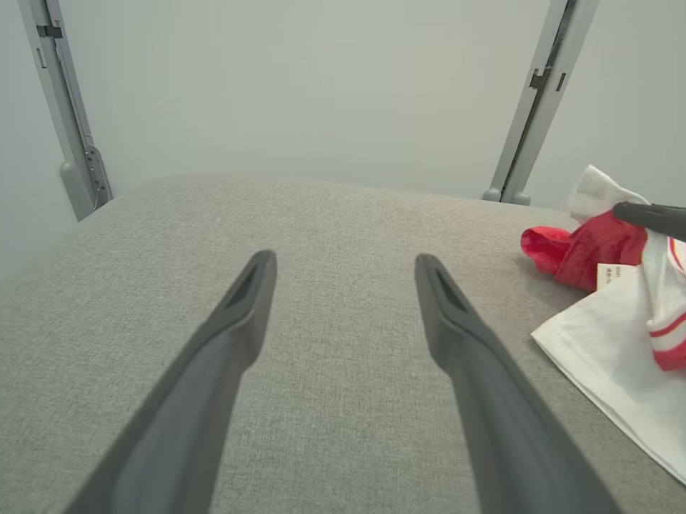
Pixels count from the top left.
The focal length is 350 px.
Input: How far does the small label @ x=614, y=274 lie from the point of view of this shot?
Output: 23.3 centimeters
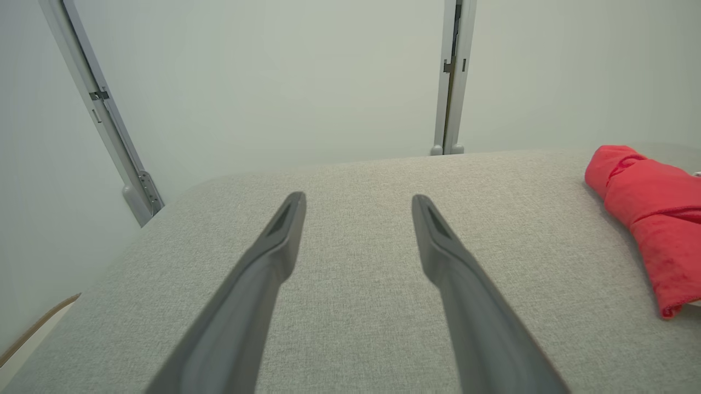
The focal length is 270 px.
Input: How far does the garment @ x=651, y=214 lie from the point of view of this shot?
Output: 24.9 centimeters
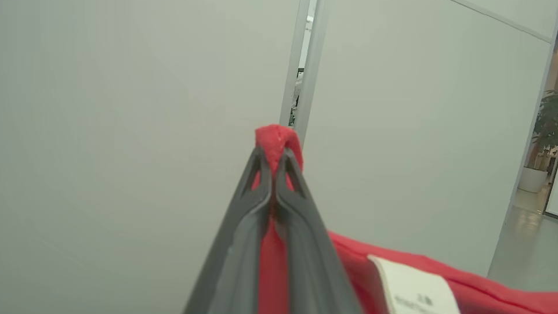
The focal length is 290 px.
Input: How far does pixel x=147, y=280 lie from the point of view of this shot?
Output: 71.7 centimeters
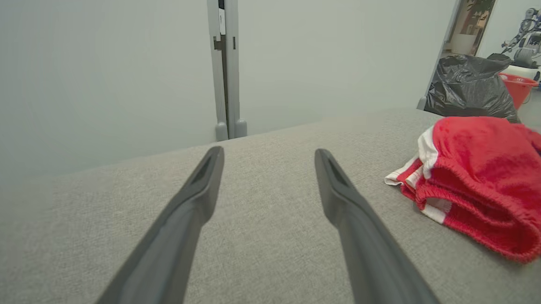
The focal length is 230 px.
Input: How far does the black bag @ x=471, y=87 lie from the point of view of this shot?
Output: 119.6 centimeters
